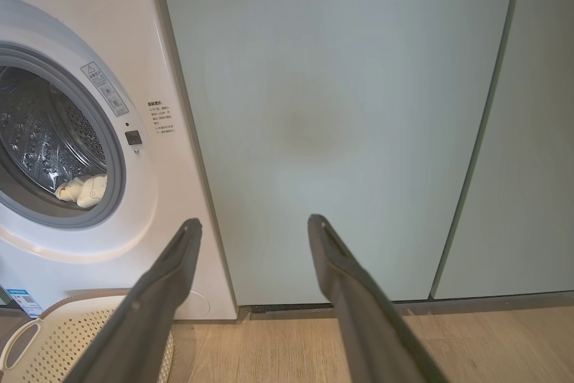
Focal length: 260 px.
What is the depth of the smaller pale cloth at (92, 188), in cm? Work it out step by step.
True span ≈ 7.9 cm
Endpoints: (85, 207), (99, 174)
Apparent span = sqrt((99 - 85)^2 + (207 - 174)^2) = 36 px
Distance = focal length * true span / apparent span = 260 * 7.9 / 36 = 57.1 cm
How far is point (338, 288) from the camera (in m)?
0.08
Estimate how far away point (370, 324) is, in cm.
6.3
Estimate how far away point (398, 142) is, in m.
0.38
